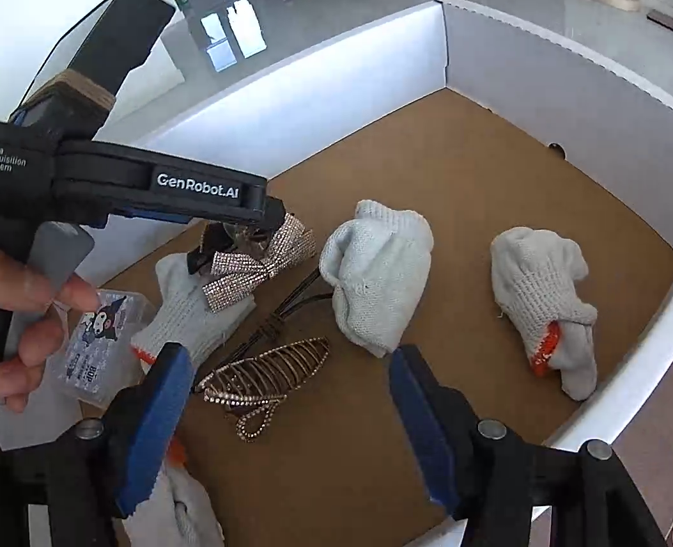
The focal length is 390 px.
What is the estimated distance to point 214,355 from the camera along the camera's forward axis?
0.264 meters

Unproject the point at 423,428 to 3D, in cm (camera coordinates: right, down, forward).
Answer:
(2.1, 3.7, 8.8)

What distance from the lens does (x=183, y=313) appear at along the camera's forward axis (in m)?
0.250

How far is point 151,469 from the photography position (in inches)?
2.83

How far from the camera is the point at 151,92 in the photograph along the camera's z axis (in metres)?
1.873

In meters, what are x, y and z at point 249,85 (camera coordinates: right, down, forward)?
(-0.069, -0.156, 0.296)

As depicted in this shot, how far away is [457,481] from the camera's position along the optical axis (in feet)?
0.221

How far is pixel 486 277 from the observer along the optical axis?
25.7 centimetres

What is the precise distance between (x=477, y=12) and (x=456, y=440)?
1.180 feet

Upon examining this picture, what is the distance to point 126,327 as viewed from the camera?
257 mm

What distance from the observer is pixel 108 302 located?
0.271 meters

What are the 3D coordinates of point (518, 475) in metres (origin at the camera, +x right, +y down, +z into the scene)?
(0.036, 0.039, 0.064)

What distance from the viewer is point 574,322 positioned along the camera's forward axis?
20.7 cm
